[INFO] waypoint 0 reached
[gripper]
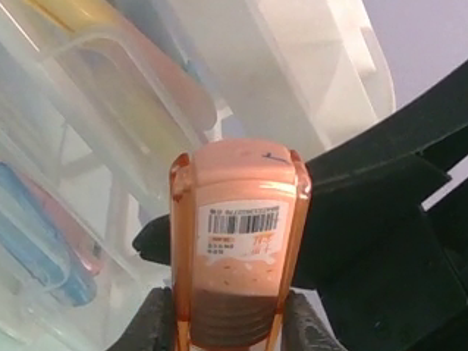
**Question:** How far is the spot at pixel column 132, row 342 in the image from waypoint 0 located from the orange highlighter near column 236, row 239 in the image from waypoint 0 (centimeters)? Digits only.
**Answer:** 2.7

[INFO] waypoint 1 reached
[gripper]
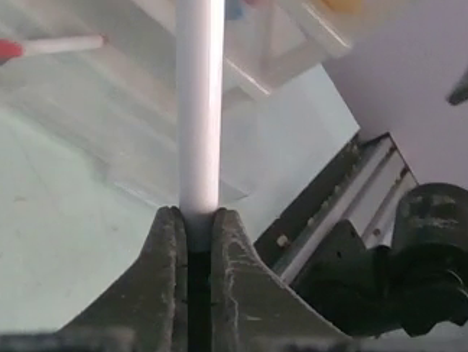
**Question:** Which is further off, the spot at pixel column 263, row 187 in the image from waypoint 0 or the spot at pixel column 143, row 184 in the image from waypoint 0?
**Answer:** spot at pixel column 143, row 184 in the image from waypoint 0

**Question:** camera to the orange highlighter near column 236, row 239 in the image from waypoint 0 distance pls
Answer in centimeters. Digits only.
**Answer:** 12.0

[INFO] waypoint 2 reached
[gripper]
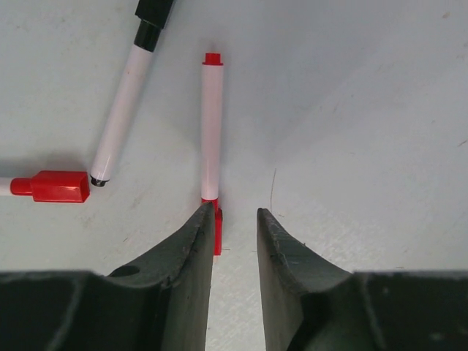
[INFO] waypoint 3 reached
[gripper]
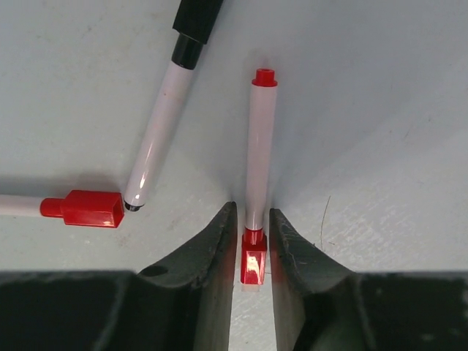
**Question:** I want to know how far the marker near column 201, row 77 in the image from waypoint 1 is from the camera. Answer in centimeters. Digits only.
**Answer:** 12.5

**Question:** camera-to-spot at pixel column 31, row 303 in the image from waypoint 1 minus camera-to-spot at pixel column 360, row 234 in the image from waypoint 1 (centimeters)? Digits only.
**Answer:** -29.0

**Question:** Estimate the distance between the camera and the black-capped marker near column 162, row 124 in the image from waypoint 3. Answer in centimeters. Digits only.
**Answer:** 12.3

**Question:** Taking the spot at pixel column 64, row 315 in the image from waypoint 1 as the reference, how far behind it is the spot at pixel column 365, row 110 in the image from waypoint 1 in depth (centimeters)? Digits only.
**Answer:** 43.3

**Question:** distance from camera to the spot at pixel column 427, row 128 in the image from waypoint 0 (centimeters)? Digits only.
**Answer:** 18.5

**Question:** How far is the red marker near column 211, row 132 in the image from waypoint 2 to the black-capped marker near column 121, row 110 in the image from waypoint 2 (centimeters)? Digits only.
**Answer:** 4.2

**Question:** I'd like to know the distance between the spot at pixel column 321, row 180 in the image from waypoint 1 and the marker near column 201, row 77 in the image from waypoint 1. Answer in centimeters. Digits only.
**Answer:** 48.3

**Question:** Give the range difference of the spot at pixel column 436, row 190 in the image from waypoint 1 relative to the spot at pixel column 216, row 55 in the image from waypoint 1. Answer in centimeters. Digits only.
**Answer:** 31.5

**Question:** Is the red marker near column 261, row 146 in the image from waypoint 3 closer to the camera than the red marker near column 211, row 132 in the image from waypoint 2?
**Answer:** yes

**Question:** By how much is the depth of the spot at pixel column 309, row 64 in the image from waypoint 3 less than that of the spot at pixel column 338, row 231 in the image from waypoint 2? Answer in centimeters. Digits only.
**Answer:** 7.4

